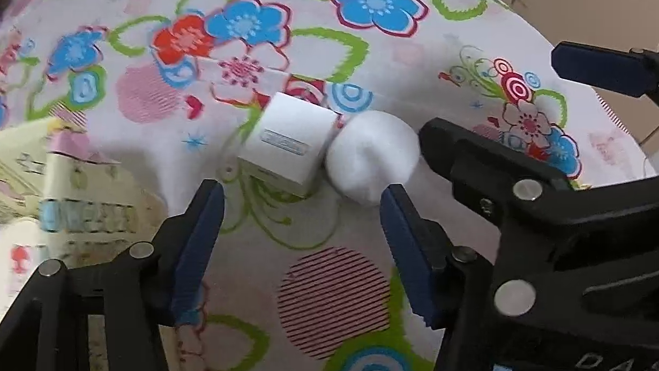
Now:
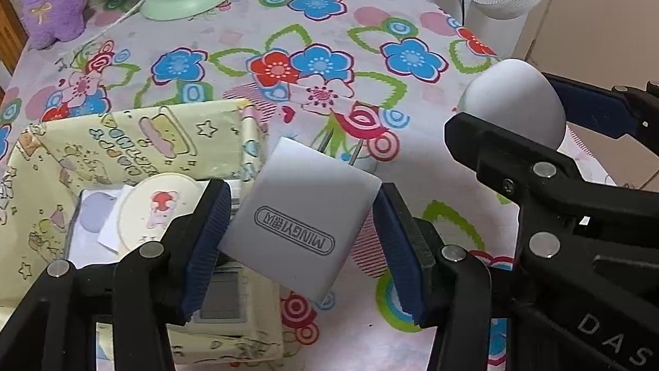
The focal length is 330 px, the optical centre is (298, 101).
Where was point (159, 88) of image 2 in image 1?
[53, 85]
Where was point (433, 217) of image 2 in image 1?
hidden
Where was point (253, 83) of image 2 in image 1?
[152, 62]
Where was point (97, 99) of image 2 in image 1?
out of view
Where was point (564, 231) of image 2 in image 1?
on the gripper
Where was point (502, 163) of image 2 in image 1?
on the gripper
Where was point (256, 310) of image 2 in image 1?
out of view
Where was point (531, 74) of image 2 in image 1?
moved
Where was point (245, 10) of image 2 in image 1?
out of view
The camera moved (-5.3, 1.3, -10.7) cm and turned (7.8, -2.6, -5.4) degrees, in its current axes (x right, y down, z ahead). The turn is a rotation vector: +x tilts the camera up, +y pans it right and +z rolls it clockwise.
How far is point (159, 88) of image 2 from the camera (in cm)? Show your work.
Same point in image 1: (53, 85)
Lens distortion: too large to triangulate
Depth ~ 35.8 cm
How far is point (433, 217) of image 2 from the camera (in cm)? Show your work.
Same point in image 1: hidden, so can't triangulate
Depth ~ 24.3 cm
